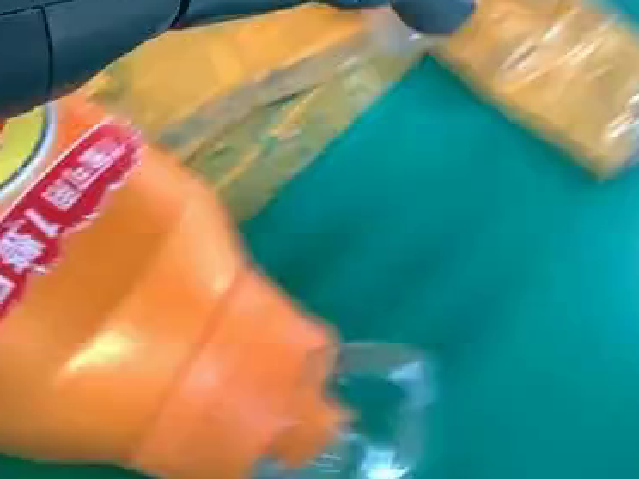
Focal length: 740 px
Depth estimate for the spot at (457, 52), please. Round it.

32 centimetres

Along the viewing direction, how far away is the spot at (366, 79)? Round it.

29 centimetres

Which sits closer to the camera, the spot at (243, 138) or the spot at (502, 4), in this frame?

the spot at (243, 138)

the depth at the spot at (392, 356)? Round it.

23 centimetres

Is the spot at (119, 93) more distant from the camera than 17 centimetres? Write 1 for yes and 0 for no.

1

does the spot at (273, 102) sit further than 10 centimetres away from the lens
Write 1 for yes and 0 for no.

1

